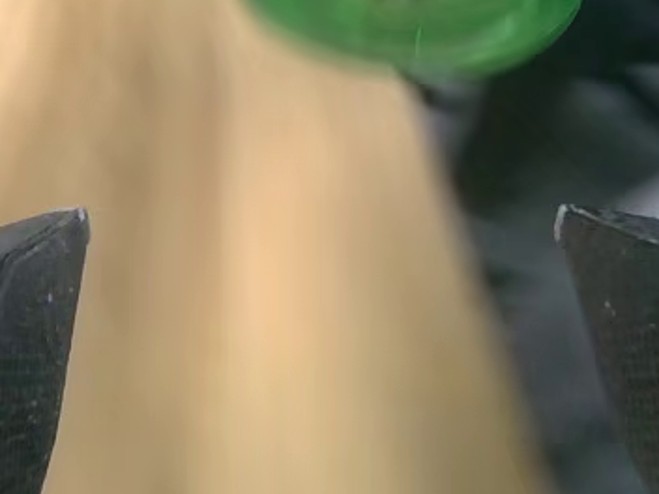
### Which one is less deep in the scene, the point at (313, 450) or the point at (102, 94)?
The point at (313, 450).

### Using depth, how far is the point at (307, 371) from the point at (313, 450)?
I'd say 33 millimetres.

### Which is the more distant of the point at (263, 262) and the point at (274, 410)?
The point at (263, 262), I'd say.

